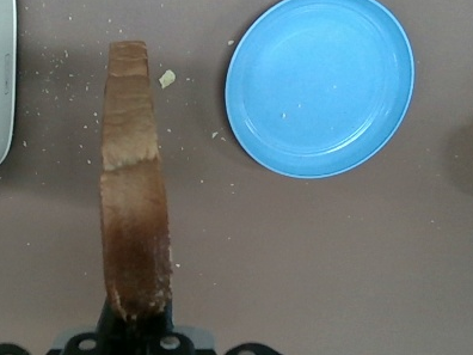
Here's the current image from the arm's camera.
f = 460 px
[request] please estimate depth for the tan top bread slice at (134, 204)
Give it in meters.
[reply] 0.130 m
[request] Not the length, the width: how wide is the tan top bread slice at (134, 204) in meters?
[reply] 0.018 m
